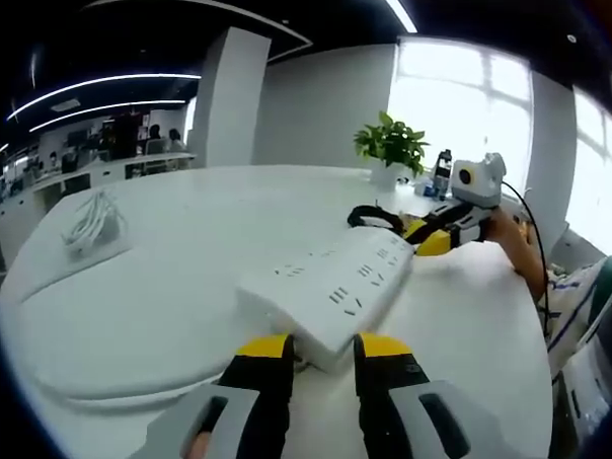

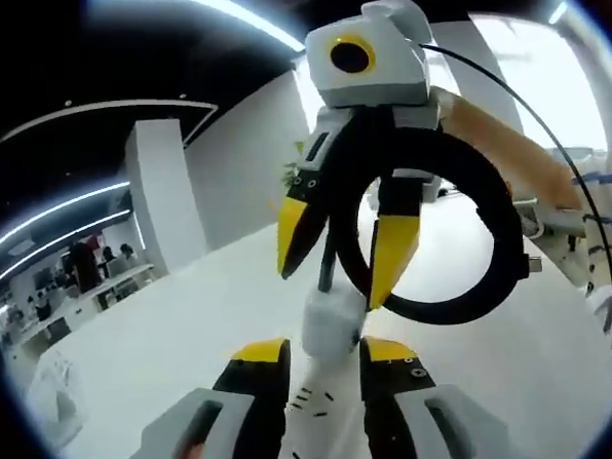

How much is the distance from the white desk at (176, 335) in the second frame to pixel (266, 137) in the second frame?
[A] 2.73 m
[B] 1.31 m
[A]
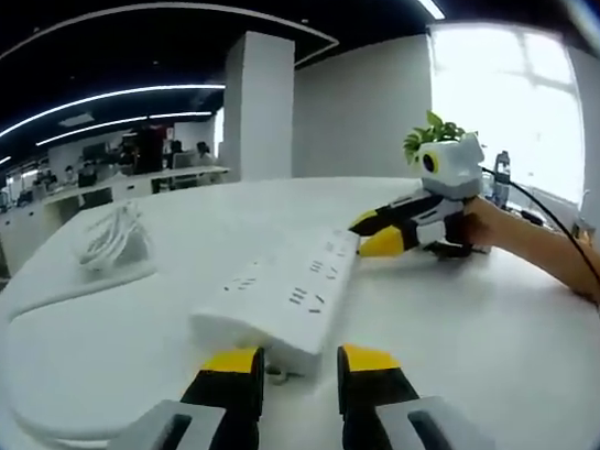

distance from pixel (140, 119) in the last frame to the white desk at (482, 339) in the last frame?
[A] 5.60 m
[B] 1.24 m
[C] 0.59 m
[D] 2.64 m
[A]
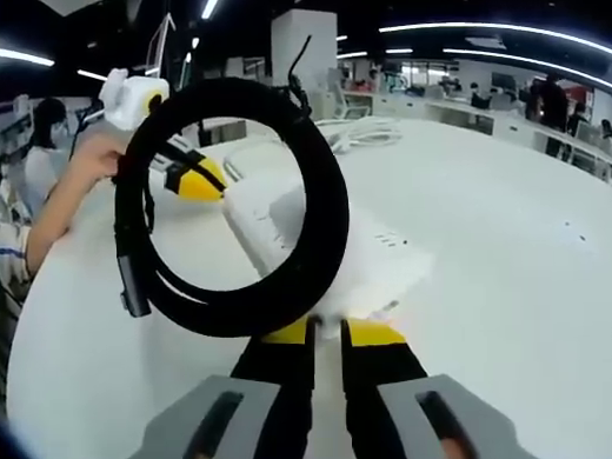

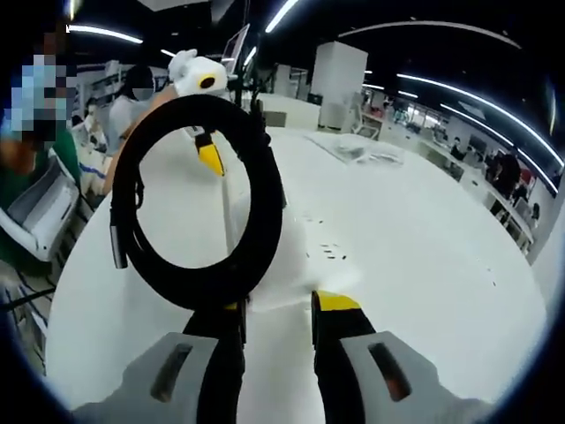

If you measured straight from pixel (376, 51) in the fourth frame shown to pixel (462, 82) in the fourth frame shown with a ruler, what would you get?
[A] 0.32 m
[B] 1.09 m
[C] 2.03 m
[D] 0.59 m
[C]
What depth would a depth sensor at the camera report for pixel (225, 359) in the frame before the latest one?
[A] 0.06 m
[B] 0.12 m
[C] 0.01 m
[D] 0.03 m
[B]
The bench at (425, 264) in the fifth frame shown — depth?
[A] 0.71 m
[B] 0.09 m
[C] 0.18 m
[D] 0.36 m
[C]
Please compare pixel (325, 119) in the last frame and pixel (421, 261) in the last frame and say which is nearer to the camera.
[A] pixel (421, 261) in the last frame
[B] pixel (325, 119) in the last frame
[A]
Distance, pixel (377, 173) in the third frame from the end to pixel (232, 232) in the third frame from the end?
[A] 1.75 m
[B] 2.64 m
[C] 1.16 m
[B]
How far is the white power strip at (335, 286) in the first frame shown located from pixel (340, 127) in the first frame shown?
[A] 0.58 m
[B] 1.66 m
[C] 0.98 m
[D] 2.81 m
[D]
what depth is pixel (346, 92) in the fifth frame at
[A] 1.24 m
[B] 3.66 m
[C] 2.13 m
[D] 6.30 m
[B]
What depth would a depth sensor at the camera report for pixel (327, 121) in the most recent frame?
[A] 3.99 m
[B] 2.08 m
[A]
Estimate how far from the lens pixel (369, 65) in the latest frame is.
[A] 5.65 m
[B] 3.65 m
[B]
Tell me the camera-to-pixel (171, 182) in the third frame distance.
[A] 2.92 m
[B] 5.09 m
[A]
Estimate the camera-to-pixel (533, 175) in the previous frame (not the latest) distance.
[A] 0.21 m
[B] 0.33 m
[B]
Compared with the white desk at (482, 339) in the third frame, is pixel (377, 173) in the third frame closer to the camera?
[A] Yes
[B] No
[B]
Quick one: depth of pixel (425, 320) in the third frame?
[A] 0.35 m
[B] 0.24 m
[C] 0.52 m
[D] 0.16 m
[D]
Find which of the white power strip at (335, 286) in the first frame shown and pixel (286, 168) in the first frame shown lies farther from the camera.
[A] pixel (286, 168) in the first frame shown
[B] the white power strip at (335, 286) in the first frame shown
[A]
